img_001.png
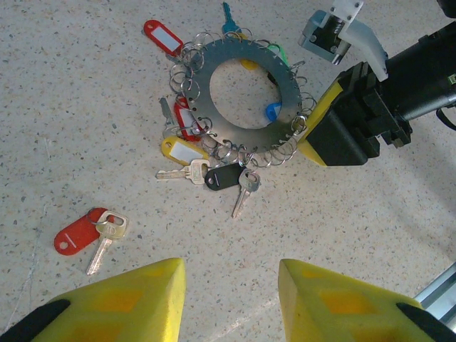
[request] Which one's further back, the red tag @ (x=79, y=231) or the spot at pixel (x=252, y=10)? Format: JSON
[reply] {"estimate": "spot at pixel (x=252, y=10)"}
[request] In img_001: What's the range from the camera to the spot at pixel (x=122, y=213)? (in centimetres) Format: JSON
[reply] {"estimate_cm": 24.4}
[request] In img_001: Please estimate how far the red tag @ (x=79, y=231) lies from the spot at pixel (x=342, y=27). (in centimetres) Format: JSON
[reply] {"estimate_cm": 26.4}
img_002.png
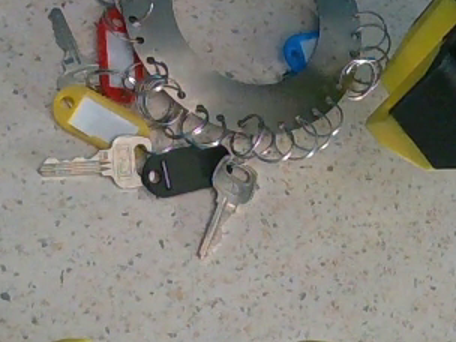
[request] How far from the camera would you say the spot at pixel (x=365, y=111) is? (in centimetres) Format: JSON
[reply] {"estimate_cm": 33.9}
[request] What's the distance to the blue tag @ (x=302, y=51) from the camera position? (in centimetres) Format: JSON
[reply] {"estimate_cm": 32.1}
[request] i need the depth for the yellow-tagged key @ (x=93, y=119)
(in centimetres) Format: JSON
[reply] {"estimate_cm": 27.0}
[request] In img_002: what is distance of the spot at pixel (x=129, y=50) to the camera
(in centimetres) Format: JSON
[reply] {"estimate_cm": 28.9}
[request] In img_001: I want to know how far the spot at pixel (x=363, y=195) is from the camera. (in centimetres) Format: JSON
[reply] {"estimate_cm": 34.0}
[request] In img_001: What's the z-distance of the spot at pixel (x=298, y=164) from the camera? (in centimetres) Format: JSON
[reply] {"estimate_cm": 31.9}
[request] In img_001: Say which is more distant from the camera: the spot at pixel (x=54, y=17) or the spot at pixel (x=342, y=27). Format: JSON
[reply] {"estimate": "spot at pixel (x=54, y=17)"}
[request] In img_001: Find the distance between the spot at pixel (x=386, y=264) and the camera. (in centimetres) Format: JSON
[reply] {"estimate_cm": 32.7}
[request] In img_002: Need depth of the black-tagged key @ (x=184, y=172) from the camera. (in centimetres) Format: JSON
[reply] {"estimate_cm": 28.2}
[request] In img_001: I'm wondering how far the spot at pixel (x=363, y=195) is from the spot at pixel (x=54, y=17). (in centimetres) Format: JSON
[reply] {"estimate_cm": 38.7}
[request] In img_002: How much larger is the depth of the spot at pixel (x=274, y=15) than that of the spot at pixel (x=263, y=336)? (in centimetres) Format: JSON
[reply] {"estimate_cm": 4.6}
